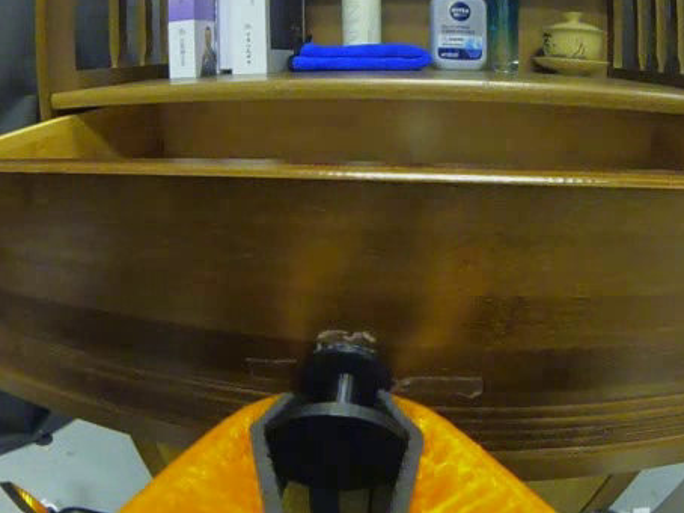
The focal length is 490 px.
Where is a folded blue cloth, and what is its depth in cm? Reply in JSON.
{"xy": [360, 55], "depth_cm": 46.4}
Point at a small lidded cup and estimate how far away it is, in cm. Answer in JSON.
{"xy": [573, 43], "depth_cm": 48.0}
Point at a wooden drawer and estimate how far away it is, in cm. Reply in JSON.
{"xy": [415, 276], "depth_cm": 14.5}
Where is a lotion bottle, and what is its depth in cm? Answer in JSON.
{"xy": [455, 17], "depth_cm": 48.3}
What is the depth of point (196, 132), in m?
0.42
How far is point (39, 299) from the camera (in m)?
0.16
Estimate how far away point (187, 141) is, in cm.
42.5
